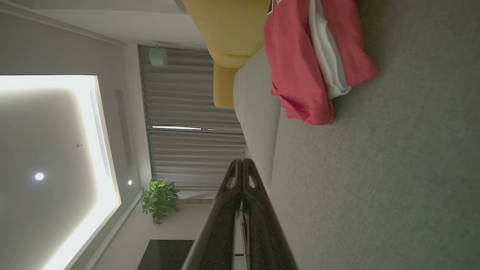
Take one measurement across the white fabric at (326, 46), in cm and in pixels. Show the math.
True size ≈ 1.6 cm
Opposite edges: (315, 51), (335, 44)
Size in pixels = √((335 − 315)² + (51 − 44)²) = 21 px
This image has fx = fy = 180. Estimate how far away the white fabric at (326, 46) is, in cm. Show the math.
Distance from the camera = focal length × true size ÷ size in pixels = 180 × 1.6 ÷ 21 = 13.7 cm
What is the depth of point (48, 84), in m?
1.788
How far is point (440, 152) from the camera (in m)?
0.099
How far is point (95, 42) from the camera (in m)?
2.462
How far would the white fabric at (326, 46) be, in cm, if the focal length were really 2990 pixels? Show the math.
Distance from the camera = focal length × true size ÷ size in pixels = 2990 × 1.6 ÷ 21 = 227.8 cm
